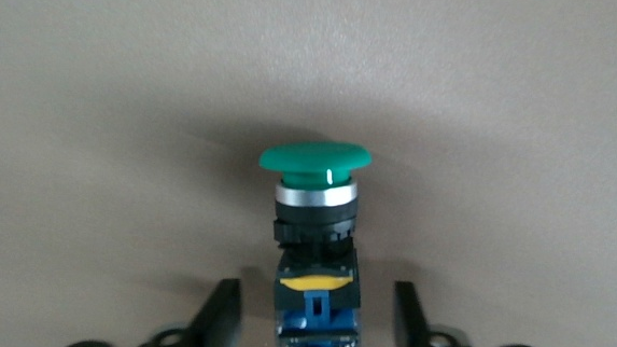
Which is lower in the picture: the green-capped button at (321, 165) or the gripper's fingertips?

The gripper's fingertips are lower in the picture.

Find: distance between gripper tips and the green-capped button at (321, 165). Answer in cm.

Estimated at 6.0 cm.

